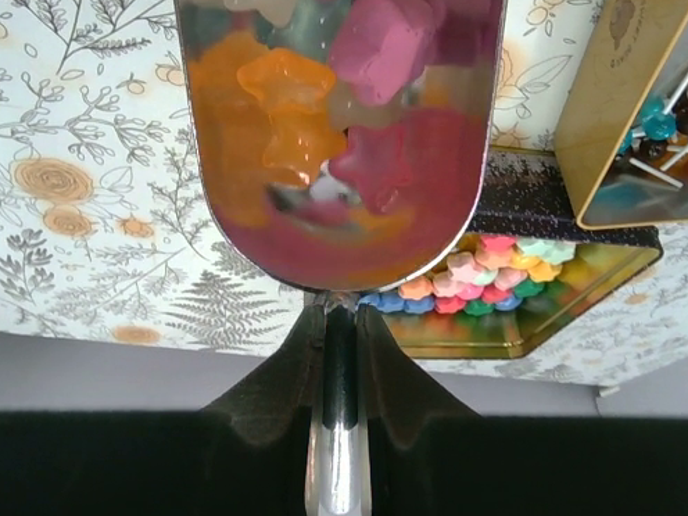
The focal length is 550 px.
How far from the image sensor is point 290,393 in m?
0.084

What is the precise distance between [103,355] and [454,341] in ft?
1.100

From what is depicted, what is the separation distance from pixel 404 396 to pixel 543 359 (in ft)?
1.815

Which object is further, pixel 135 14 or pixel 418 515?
pixel 135 14

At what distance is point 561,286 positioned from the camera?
0.376 m

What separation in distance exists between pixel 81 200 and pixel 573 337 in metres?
0.455

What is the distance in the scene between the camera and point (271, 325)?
0.469m

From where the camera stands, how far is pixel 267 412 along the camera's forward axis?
76 millimetres

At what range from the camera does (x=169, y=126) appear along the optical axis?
0.852ft

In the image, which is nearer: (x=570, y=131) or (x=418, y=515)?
(x=418, y=515)

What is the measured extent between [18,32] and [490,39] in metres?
0.198

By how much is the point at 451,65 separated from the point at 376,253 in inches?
1.62

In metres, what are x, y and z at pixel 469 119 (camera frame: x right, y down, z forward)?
(0.024, -0.027, 0.105)

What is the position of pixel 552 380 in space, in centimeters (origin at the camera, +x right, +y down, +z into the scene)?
(25.2, 14.8, 65.7)

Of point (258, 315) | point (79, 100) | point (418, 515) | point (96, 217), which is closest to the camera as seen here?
point (418, 515)

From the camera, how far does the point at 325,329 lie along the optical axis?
11.8 centimetres

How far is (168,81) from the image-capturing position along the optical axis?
0.235 m

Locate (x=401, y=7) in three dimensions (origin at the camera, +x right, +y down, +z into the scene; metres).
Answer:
(0.010, -0.044, 0.094)

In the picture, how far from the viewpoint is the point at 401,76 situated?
10.0 centimetres

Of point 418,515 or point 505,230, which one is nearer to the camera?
point 418,515

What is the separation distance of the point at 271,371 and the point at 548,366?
1.908 ft

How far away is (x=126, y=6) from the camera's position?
0.203m

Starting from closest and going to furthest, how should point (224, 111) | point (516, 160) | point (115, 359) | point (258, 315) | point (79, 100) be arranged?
point (224, 111)
point (79, 100)
point (516, 160)
point (258, 315)
point (115, 359)
